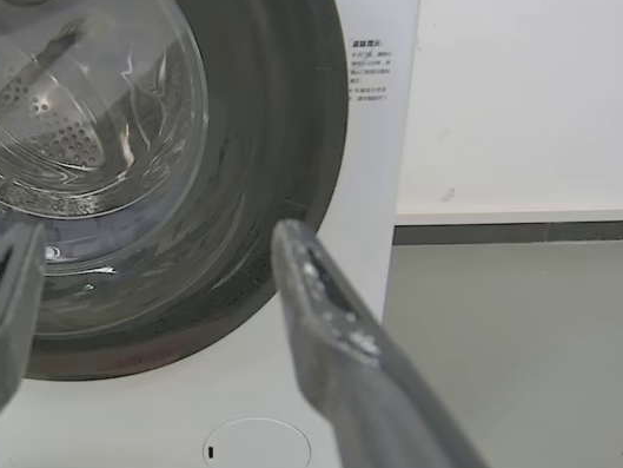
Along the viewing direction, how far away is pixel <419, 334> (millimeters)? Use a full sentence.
Relative to the camera, pixel <419, 334> sits at a depth of 1048 mm.
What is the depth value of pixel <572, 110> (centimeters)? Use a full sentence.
From where the picture was taken, pixel <572, 110> is about 118.3 cm away.
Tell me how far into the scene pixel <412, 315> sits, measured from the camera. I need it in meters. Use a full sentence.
From the lens, pixel <412, 315> is about 1.097 m away.
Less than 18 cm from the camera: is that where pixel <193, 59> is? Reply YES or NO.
NO.
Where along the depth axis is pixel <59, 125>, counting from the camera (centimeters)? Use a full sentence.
The distance from the camera to pixel <59, 125> is 49.0 cm.
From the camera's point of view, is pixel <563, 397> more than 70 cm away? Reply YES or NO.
YES.
